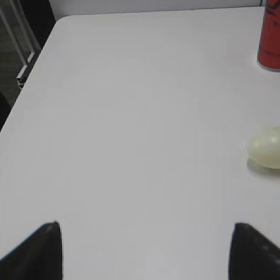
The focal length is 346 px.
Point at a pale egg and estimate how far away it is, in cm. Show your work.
Location: (275, 148)
Opposite edges: (276, 127), (276, 169)
Size in the image = 169 - 127 = 42 px
Actual size ≈ 4.4 cm
Distance = focal length · actual size / size in the image = 346 · 4.4 / 42 = 36.2 cm
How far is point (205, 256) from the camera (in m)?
0.327
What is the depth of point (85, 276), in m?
0.328
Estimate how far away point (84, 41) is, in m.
0.573
